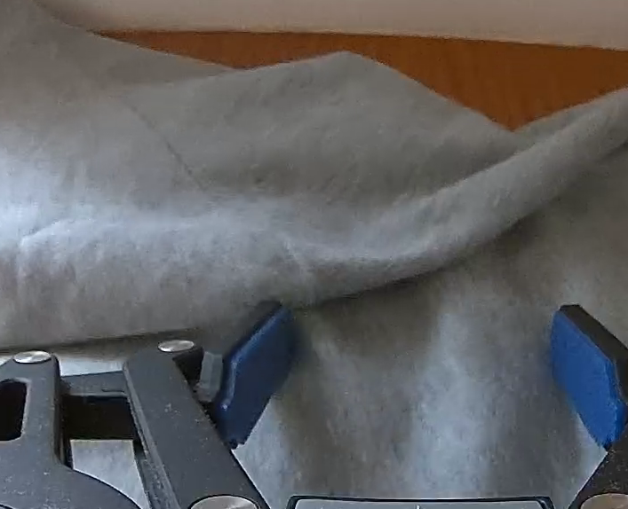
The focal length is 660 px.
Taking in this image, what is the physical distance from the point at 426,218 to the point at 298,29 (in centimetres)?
17.7

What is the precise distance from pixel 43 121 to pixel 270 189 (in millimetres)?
94

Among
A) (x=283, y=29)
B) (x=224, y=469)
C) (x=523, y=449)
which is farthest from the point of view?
(x=283, y=29)

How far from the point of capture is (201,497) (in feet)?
0.22

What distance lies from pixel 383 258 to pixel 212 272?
0.132 ft

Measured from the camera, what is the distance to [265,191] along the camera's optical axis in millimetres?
198

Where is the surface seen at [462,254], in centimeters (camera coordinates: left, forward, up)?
(-3.6, 15.9, 0.0)

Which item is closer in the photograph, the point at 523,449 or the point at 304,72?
the point at 523,449

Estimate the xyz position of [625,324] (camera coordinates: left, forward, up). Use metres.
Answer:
(-0.074, 0.148, -0.018)

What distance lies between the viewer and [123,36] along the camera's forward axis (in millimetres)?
314

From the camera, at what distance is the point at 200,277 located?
0.514 feet

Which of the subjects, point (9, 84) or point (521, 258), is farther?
point (9, 84)

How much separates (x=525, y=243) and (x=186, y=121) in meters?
0.12

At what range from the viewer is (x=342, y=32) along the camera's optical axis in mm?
306

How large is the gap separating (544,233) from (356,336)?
5.7cm

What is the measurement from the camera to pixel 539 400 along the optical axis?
13.7 centimetres

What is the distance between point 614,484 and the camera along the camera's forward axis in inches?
2.44

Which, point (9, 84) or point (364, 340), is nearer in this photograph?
point (364, 340)

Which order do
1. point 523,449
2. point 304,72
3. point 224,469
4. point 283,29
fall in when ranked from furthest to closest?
1. point 283,29
2. point 304,72
3. point 523,449
4. point 224,469

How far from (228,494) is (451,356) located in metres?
0.09

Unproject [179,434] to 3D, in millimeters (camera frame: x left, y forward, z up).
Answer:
(17, 79, -22)

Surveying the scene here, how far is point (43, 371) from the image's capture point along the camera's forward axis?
0.09 metres

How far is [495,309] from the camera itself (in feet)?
0.50
